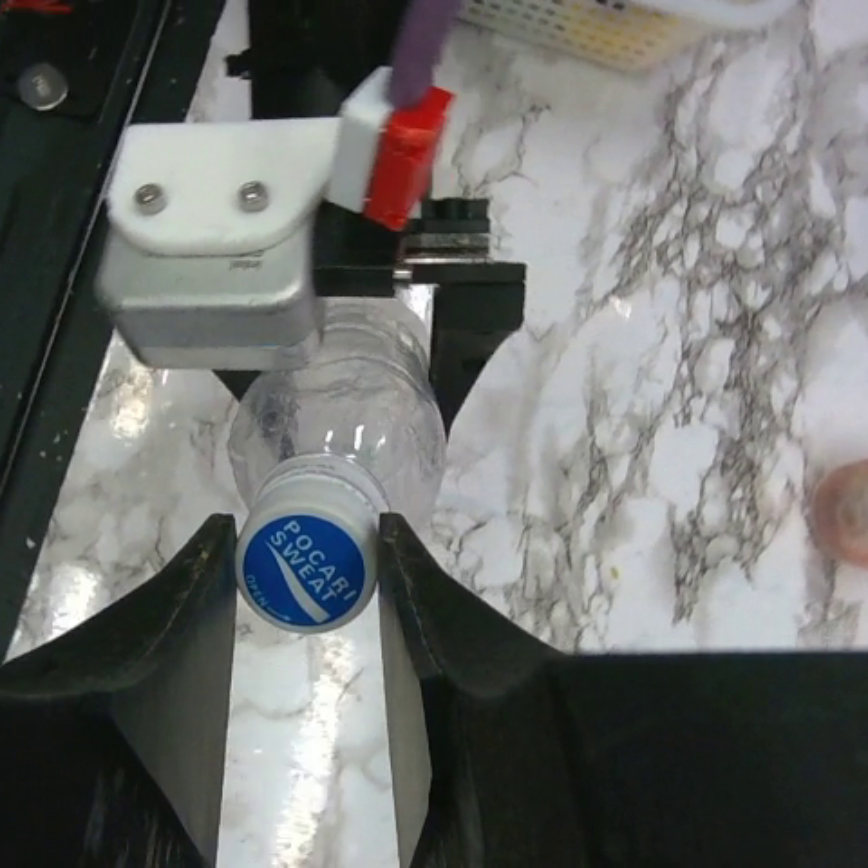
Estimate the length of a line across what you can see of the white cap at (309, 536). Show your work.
Real size ≈ 3.4 cm
Endpoints: (299, 632), (317, 466)
Size in the image = sqrt((317 - 299)^2 + (632 - 466)^2) = 167 px
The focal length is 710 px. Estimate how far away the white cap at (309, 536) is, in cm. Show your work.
Distance = focal length * real size / size in the image = 710 * 3.4 / 167 = 14.5 cm
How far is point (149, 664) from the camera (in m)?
0.07
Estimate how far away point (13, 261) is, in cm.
42.3
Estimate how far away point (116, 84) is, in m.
0.44
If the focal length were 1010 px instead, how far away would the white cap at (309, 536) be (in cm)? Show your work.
Distance = focal length * real size / size in the image = 1010 * 3.4 / 167 = 20.6 cm
